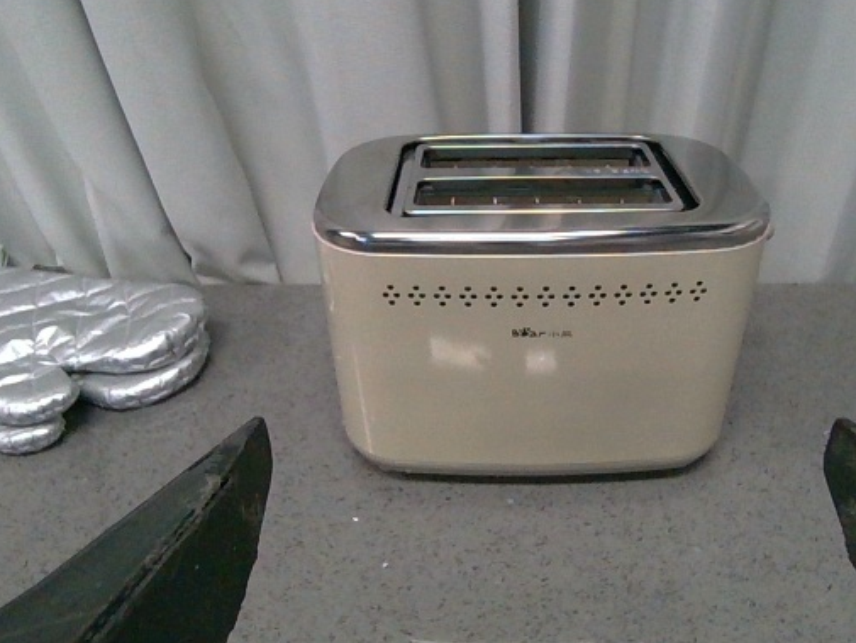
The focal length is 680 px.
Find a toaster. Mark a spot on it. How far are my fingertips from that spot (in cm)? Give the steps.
Where the fingertips would meet: pixel (532, 436), depth ≈ 10.0 cm
Toaster: pixel (539, 294), depth ≈ 34.8 cm
Forward = object depth − fingertip depth = 34.8 − 10.0 = 24.8 cm
Right of the fingertips ≈ 2.3 cm
Down from the fingertips ≈ -1.8 cm
Distance = √(forward² + right² + down²) = √(24.8² + 2.3² + (-1.8)²) = 25.0 cm
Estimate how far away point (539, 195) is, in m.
0.389
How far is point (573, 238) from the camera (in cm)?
33.4
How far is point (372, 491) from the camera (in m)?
0.429
